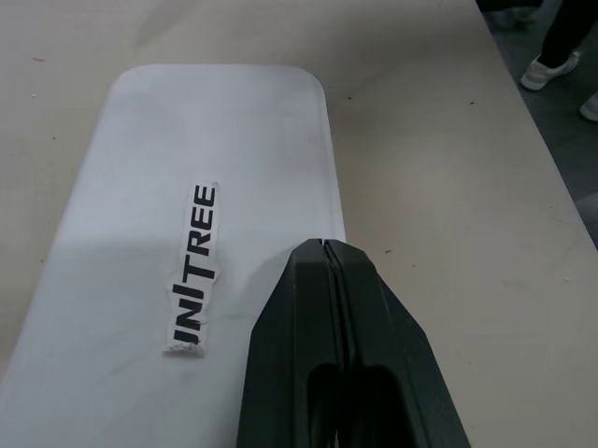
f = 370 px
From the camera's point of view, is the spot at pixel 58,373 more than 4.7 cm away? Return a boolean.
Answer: True
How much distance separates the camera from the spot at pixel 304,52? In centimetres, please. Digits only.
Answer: 18.5
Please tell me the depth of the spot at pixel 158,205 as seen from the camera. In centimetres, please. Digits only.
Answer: 10.7
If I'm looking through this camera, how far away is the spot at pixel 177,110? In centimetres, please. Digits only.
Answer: 13.3
